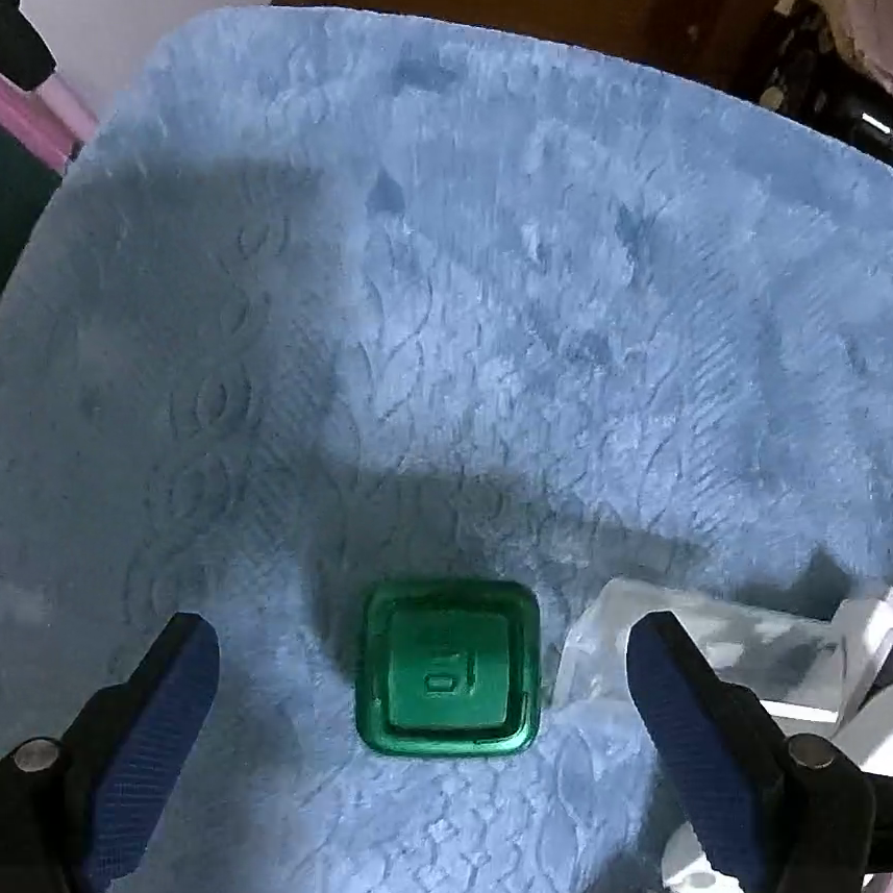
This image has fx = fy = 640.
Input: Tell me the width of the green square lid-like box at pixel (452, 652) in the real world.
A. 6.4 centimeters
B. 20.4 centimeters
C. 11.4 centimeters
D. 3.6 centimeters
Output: D. 3.6 centimeters
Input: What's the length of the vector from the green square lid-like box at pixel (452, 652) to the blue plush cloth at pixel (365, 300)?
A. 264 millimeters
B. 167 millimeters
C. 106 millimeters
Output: C. 106 millimeters
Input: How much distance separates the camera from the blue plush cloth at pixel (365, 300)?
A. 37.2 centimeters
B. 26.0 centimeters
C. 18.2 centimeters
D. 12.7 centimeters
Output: C. 18.2 centimeters
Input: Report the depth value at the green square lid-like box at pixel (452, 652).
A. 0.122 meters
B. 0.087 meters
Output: A. 0.122 meters
